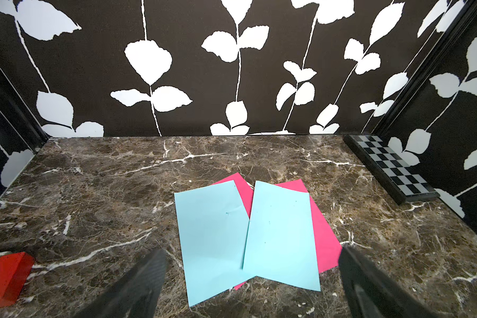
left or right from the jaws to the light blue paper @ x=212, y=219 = left
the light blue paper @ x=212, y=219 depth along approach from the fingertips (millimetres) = 228
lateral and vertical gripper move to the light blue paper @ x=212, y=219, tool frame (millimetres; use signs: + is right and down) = (-81, 209)
